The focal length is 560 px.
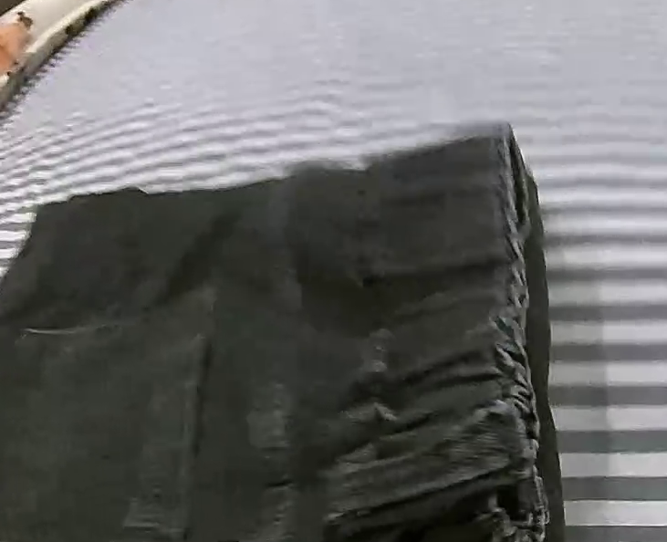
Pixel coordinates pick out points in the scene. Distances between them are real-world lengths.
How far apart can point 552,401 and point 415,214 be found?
0.256 ft

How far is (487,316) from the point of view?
0.489 ft

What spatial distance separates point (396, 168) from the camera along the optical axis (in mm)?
203

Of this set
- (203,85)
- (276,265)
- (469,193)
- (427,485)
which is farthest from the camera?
(203,85)

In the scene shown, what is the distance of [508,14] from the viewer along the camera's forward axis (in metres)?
0.379

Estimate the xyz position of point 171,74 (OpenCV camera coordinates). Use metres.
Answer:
(-0.150, -0.184, 0.481)

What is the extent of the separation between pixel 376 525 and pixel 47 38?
2.876ft

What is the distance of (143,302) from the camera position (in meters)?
0.241

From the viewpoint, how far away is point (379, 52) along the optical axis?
381 millimetres

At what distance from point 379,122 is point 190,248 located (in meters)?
0.133

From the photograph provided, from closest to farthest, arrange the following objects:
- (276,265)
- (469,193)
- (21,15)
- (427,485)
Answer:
(427,485), (469,193), (276,265), (21,15)

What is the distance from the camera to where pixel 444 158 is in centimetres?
19.3

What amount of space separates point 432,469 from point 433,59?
0.962ft

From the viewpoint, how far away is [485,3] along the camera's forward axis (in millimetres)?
403

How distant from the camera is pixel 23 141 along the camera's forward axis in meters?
0.538

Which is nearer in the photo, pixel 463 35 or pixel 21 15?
pixel 463 35

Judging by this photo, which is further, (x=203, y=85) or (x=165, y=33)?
(x=165, y=33)

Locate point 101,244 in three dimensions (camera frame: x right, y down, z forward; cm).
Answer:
(-12.2, -1.9, 28.2)

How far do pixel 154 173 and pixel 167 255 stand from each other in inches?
5.15

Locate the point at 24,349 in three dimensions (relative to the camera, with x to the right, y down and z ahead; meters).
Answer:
(-0.160, 0.031, 0.258)

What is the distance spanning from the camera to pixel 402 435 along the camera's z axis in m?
0.144

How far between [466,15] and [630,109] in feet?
0.571

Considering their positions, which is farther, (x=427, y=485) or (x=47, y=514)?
(x=47, y=514)
